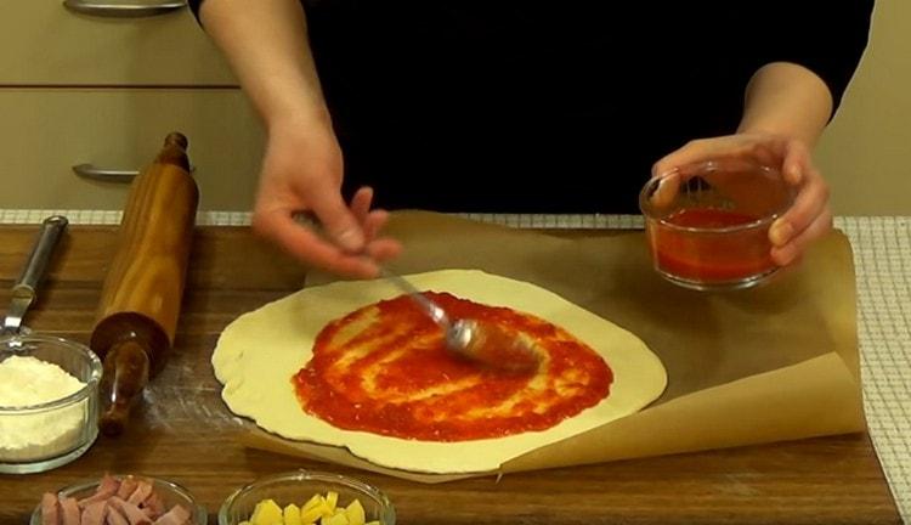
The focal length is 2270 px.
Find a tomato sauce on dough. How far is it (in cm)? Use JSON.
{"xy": [439, 382], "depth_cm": 155.5}
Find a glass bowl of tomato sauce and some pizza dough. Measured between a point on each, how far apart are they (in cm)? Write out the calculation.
Glass bowl of tomato sauce: pixel (714, 221), depth ≈ 158.7 cm
Pizza dough: pixel (304, 317), depth ≈ 164.5 cm
Difference across the image ≈ 29.9 cm
Depth difference = 164.5 - 158.7 = 5.8 cm
Straight-line distance = sqrt(difference across the image^2 + depth difference^2) = sqrt(29.9^2 + 5.8^2) = 30.5 cm
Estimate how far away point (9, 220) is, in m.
1.787
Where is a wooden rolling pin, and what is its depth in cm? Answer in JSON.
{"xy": [146, 281], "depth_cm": 158.3}
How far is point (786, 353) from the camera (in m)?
1.584
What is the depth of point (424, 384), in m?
1.553
